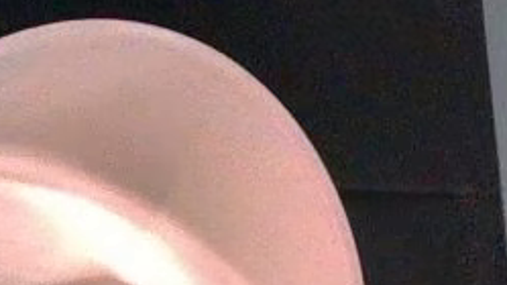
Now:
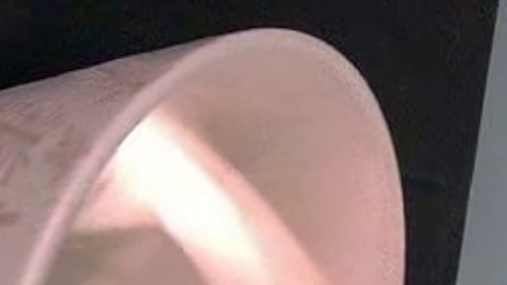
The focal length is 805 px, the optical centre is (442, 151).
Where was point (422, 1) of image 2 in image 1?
[388, 14]
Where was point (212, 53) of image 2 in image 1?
[18, 56]
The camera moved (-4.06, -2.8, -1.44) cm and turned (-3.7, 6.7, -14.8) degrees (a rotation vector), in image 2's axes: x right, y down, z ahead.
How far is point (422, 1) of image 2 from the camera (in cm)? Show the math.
Same point in image 1: (388, 14)
Lens distortion: small
Corrected for the turn = (388, 14) rotated by (3.7, -6.7, 14.8) degrees = (337, -64)
Shift in x = 337 - 422 = -85 px
Pixels from centre = 337 - 442 = -105 px
Depth = (focal length · move right - pixels from centre · move ahead) / shift = (805 · (-4.06) - (-105) · (-1.44)) / (-85) = (-3268.3 - 151.2) / (-85) = -3419.5 / (-85) = 40.2 cm
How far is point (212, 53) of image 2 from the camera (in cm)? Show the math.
Same point in image 1: (18, 56)
Lens distortion: small
Corrected for the turn = (18, 56) rotated by (3.7, -6.7, 14.8) degrees = (-67, -133)
Shift in x = -67 - 212 = -279 px
Pixels from centre = -67 - 442 = -509 px
Depth = (focal length · move right - pixels from centre · move ahead) / shift = (805 · (-4.06) - (-509) · (-1.44)) / (-279) = (-3268.3 - 732.96) / (-279) = -4001.26 / (-279) = 14.3 cm
